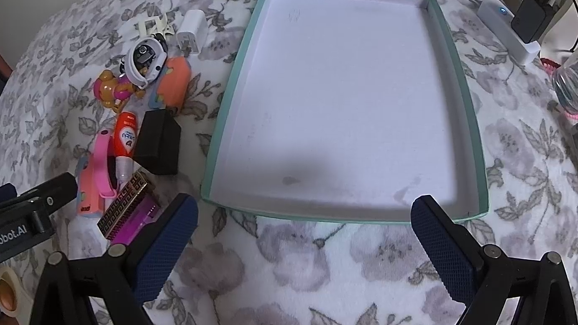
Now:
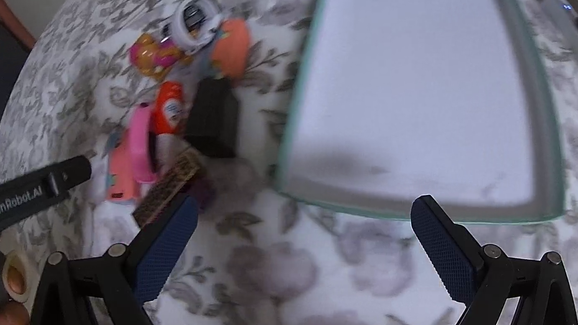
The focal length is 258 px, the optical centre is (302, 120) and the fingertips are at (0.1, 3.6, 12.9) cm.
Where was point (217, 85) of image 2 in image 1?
[161, 114]
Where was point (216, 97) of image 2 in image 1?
[161, 125]
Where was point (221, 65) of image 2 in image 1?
[164, 97]
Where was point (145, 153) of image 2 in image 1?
[107, 173]
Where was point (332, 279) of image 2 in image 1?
[257, 275]
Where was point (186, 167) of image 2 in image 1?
[138, 183]
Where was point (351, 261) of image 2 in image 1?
[271, 259]
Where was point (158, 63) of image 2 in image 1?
[117, 96]
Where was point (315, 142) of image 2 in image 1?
[240, 158]
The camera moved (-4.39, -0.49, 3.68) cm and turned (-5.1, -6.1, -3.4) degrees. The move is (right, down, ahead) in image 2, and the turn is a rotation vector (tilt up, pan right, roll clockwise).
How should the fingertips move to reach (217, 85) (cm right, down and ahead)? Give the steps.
In image 1: (161, 114)
Lens distortion: too large to triangulate
Depth by eye ≈ 18.8 cm
Right of the camera ≈ -6.5 cm
Down from the camera ≈ -2.7 cm
Offset = (right, down, depth) - fingertips = (-6.5, -2.7, 18.8) - (0.1, 3.6, 12.9) = (-6.6, -6.3, 5.9) cm
Between the fingers? no
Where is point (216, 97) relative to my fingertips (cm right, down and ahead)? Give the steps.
In image 1: (161, 125)
Lens distortion: too large to triangulate
Depth by eye ≈ 18.2 cm
Right of the camera ≈ -6.3 cm
Down from the camera ≈ -1.7 cm
Offset = (right, down, depth) - fingertips = (-6.3, -1.7, 18.2) - (0.1, 3.6, 12.9) = (-6.4, -5.3, 5.3) cm
Between the fingers? no
